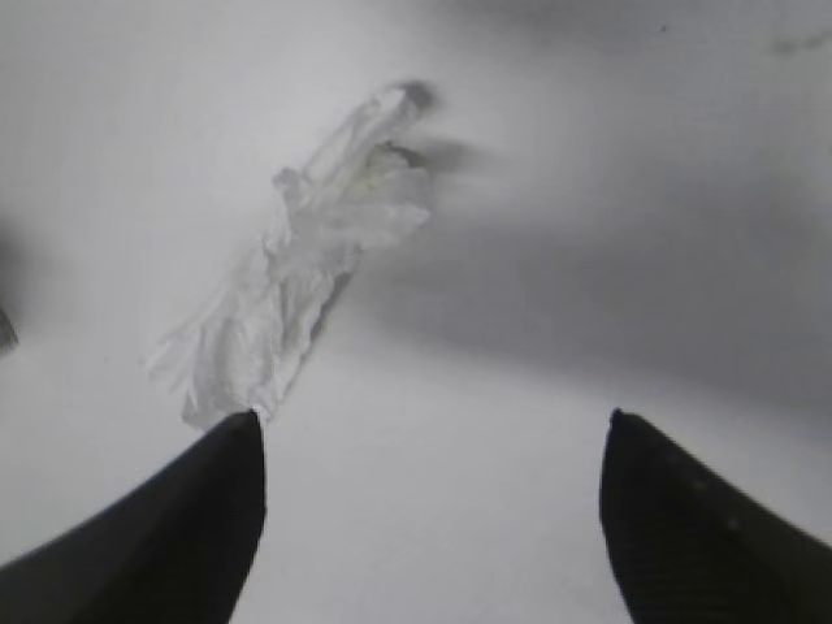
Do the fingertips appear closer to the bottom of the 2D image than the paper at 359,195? yes
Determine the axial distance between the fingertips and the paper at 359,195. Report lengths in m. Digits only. 0.051
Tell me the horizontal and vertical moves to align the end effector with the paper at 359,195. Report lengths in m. 0.016 to the left and 0.039 up
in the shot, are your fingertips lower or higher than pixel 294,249 lower
